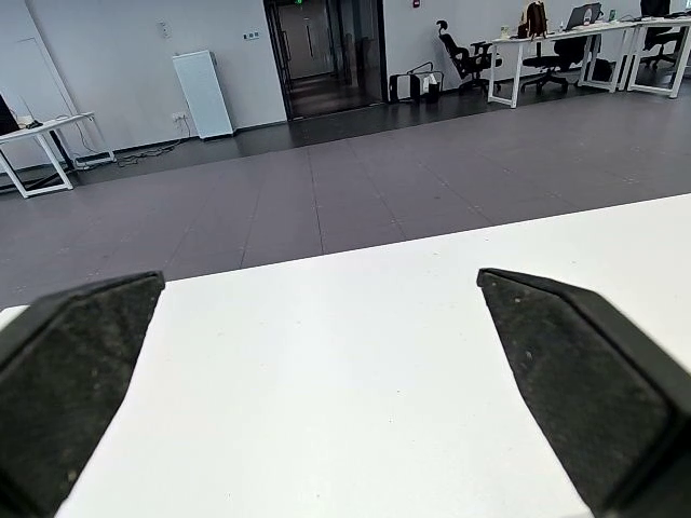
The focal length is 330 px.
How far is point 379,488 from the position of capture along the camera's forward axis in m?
0.228

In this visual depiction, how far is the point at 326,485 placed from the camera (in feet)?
0.773

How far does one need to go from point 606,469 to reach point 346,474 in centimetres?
22.1

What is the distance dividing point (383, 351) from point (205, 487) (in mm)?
189

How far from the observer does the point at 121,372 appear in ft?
0.262

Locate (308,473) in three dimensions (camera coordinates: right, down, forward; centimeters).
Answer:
(-2.5, 15.0, 24.4)

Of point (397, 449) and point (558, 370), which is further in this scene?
point (397, 449)

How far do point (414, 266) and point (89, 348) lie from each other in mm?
418

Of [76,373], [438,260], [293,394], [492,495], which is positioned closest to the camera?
[76,373]

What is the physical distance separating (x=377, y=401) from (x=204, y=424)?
6.12 inches

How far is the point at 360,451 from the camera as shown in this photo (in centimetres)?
25.2

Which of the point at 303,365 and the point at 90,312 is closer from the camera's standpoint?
the point at 90,312

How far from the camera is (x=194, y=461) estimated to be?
0.869 feet

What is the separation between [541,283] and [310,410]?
0.257 metres

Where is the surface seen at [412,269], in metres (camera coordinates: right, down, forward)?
(0.098, -0.004, 0.452)

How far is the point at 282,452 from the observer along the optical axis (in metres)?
0.261

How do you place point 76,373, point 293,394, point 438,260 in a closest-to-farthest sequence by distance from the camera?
point 76,373
point 293,394
point 438,260

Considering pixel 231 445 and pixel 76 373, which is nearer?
pixel 76 373

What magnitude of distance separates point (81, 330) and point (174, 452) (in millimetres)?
263

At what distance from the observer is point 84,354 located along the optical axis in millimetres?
68

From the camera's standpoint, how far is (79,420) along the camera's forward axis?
6.6 centimetres

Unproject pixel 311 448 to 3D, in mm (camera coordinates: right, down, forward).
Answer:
(-24, 140, 260)

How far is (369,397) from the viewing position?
0.291 m
